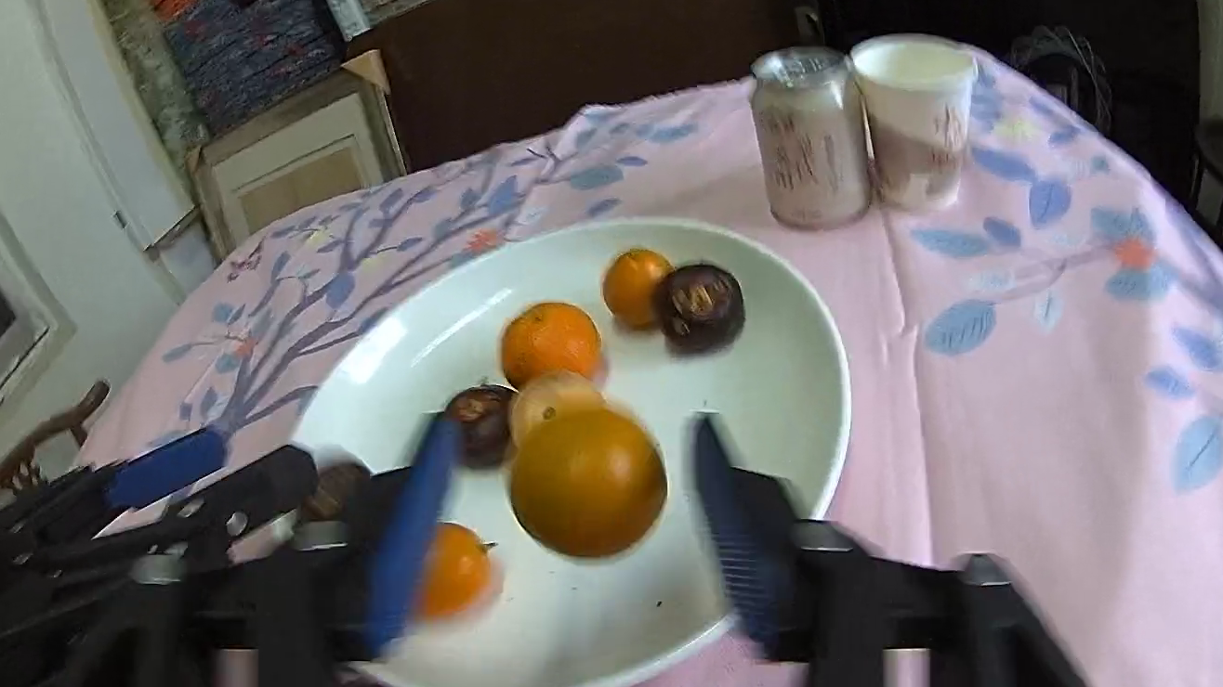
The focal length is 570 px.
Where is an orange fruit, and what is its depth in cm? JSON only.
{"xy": [588, 485], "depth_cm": 9.8}
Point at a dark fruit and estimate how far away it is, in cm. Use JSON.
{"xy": [697, 304], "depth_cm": 25.1}
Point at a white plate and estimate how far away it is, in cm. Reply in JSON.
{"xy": [568, 627], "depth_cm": 17.5}
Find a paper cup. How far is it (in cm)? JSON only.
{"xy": [929, 153], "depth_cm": 26.0}
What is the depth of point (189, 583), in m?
0.061
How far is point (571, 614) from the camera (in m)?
0.179
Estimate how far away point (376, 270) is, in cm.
45.2
